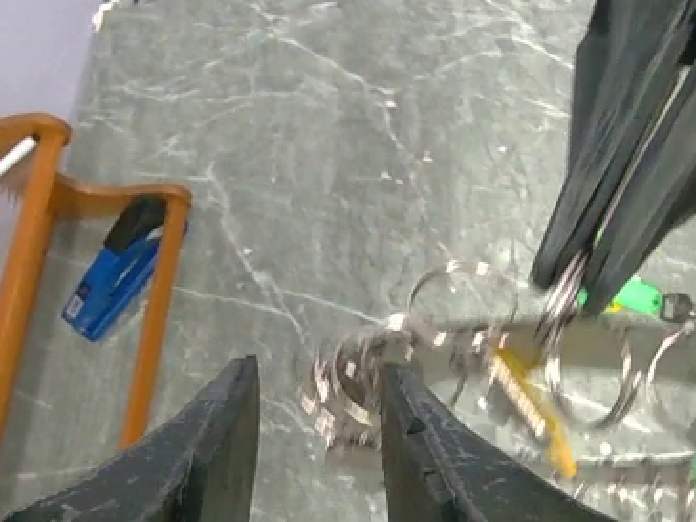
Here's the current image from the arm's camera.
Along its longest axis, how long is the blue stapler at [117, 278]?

15.1 cm

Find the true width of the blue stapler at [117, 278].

5.5 cm

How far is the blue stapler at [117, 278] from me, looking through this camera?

72.0 cm

